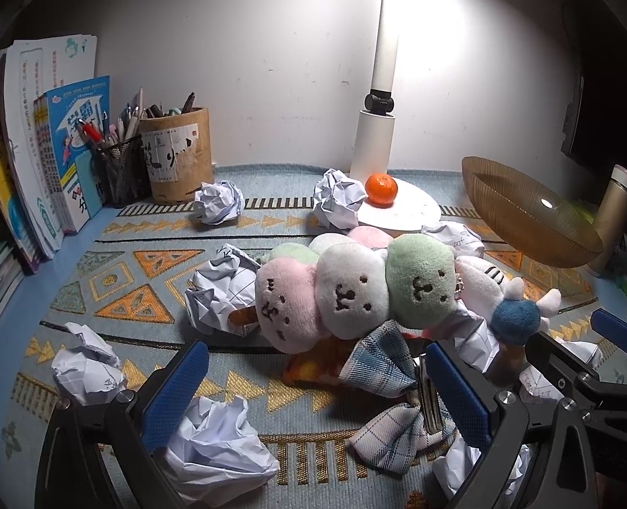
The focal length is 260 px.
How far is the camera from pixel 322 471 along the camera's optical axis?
0.102 metres

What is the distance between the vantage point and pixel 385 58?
0.232 meters

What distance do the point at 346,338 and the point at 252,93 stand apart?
0.348 metres

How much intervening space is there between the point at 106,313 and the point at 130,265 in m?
0.064

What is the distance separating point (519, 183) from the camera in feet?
1.213

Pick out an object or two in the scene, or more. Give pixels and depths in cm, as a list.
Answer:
- white lamp (375, 123): 27.9 cm
- blue ball (511, 309): 12.9 cm
- plaid bow clip (388, 386): 11.4 cm

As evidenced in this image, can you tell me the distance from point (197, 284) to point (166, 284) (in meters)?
0.068

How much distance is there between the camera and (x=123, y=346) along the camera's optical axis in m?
0.147

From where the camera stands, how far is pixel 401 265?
0.121 meters

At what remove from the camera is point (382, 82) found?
0.832ft

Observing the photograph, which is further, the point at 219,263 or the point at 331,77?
the point at 331,77

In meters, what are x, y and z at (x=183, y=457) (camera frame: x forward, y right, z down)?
(0.066, -0.049, 0.076)

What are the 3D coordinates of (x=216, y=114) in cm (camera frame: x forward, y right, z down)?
(32.6, -14.4, -20.9)

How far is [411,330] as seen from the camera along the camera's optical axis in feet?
0.427

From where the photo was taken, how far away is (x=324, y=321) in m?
0.127

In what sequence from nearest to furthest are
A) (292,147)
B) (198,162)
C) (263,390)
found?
(263,390), (198,162), (292,147)

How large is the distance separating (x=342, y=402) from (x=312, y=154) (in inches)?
13.51

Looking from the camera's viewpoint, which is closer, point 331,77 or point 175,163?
point 175,163
